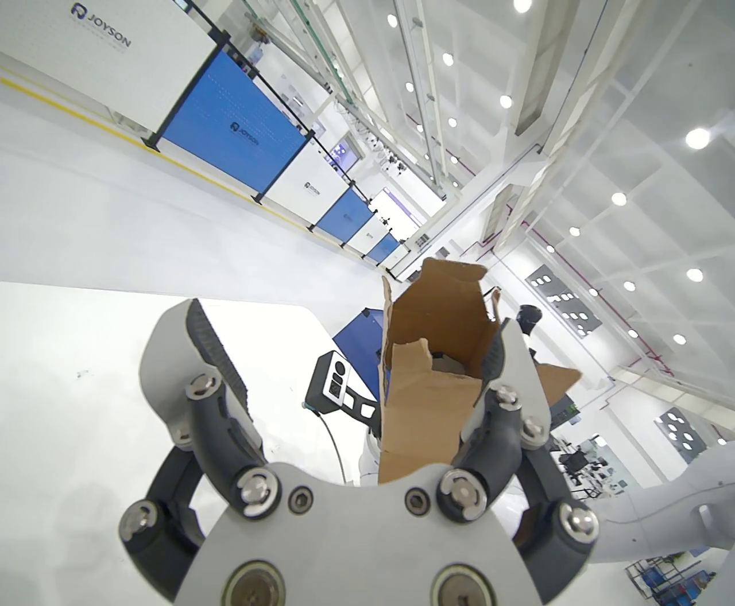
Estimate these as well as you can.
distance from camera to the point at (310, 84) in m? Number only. 4.82
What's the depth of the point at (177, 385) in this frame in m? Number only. 0.08
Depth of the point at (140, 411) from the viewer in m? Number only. 0.31
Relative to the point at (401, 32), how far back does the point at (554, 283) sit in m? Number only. 2.31
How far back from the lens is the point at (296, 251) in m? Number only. 3.47
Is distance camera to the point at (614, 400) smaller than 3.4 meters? no
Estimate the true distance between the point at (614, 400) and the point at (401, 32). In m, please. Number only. 7.61
